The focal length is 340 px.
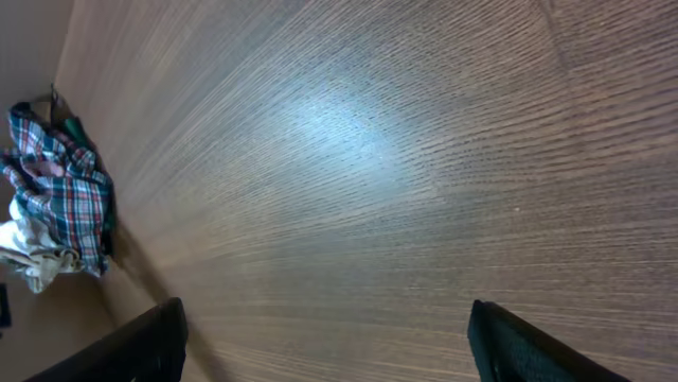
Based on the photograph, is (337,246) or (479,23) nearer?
(479,23)

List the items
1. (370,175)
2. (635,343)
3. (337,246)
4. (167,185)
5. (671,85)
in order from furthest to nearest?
(167,185), (337,246), (370,175), (635,343), (671,85)

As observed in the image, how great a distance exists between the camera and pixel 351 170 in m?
0.241

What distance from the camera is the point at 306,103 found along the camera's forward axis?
0.249m

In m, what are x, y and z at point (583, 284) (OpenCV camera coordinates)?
(0.123, 0.047, 0.169)

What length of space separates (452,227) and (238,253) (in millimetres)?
247

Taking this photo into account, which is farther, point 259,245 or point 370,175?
point 259,245

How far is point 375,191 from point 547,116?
0.358ft

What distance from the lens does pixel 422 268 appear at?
228 mm

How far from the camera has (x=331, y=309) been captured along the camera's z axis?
0.300 m

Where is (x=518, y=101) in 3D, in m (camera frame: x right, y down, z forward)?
(0.088, -0.043, 0.164)

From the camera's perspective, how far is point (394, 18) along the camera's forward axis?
0.621 ft

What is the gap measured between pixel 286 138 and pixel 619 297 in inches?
8.88

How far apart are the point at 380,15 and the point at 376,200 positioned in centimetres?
11.3

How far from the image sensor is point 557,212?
0.167 m

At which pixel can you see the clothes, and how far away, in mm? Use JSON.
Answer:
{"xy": [25, 260], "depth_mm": 563}

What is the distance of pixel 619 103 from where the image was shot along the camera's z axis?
0.462 feet

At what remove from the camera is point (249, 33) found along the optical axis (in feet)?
0.866
